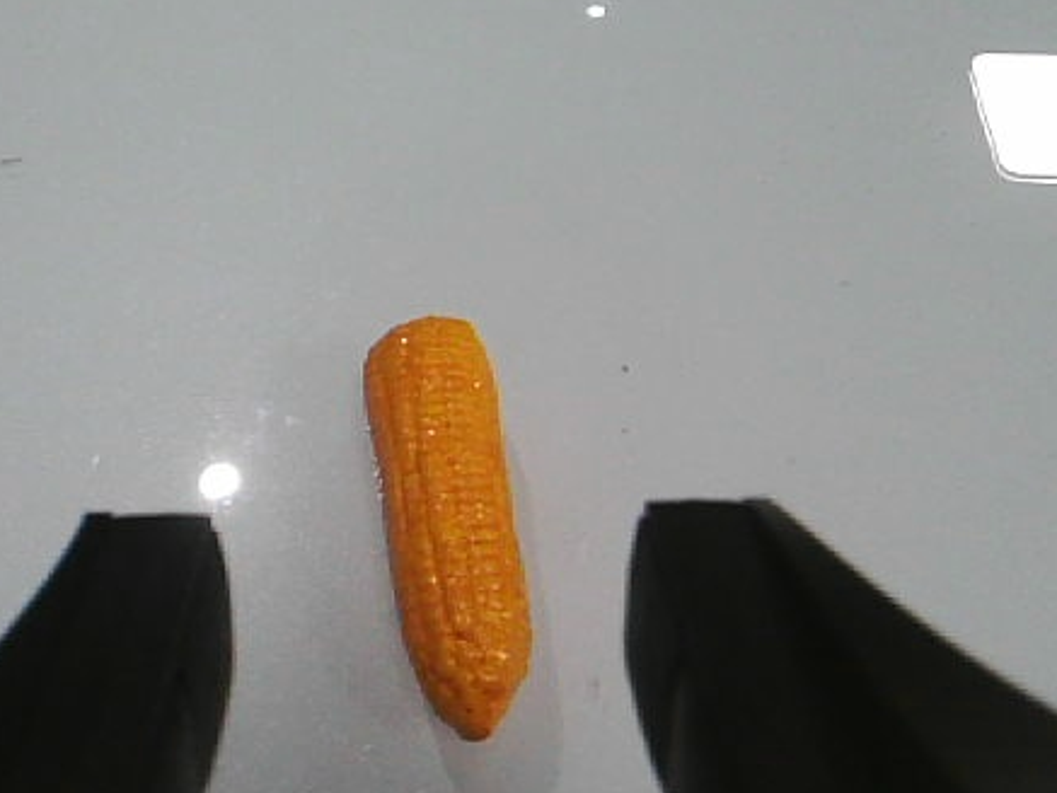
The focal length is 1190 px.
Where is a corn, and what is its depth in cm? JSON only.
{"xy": [434, 402], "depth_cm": 37.5}
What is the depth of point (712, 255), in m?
0.464
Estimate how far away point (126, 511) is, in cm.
41.1
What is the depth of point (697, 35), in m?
0.551
